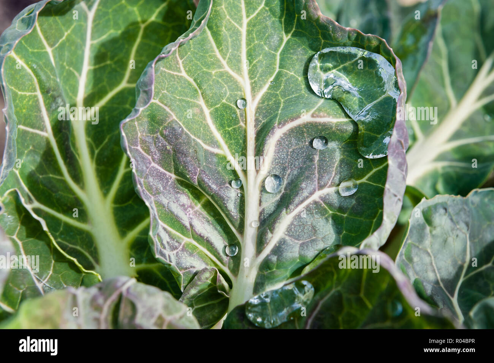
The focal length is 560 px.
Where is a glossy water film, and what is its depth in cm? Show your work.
Location: (359, 92)
Edge pixels: (331, 47), (387, 154)
Size in pixels = √((387 - 331)² + (154 - 47)²) = 121 px
Actual size ≈ 2.6 cm
Distance from the camera = focal length × actual size / size in pixels = 560 × 2.6 / 121 = 12.0 cm
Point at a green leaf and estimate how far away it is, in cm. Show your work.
Location: (344, 298)
Edge pixels: (227, 316), (448, 320)
Size in pixels = √((448 - 227)² + (320 - 316)²) = 221 px
Actual size ≈ 4.2 cm
Distance from the camera = focal length × actual size / size in pixels = 560 × 4.2 / 221 = 10.6 cm
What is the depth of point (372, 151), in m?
0.120
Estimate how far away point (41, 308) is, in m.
0.101
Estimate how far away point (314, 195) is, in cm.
12.3
